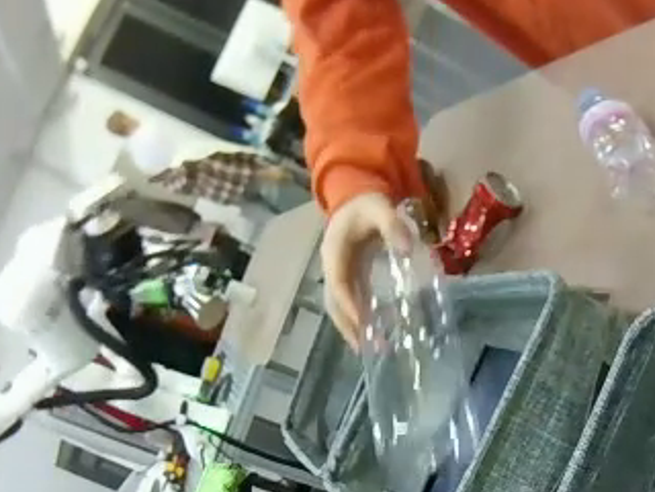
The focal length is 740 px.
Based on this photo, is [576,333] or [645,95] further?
[645,95]

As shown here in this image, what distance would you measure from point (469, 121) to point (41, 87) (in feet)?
14.49

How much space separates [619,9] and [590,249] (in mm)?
383

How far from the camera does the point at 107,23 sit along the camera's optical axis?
505.8cm

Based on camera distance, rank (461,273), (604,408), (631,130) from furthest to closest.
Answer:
(461,273), (631,130), (604,408)

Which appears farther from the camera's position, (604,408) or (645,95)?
(645,95)

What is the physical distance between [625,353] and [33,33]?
453.1 cm

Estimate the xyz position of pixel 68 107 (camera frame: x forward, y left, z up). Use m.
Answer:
(5.191, 1.896, 1.011)

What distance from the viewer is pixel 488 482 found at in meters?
0.45

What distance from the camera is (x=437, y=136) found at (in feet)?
3.88

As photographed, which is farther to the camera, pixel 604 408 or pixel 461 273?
pixel 461 273

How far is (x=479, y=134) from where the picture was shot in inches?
39.61

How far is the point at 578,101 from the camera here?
0.77 m

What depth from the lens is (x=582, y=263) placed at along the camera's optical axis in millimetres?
636

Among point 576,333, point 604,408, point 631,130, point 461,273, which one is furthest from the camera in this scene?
point 461,273

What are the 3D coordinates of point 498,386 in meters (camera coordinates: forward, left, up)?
(0.674, -0.158, -0.130)

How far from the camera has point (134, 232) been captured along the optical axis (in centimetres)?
96.4

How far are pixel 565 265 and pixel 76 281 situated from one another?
0.62m

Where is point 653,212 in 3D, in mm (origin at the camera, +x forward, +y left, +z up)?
(565, -262, 30)

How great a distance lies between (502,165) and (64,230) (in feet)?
1.85

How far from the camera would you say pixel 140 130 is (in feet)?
17.39

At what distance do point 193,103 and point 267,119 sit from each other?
995 mm

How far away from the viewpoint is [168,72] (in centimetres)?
522.5
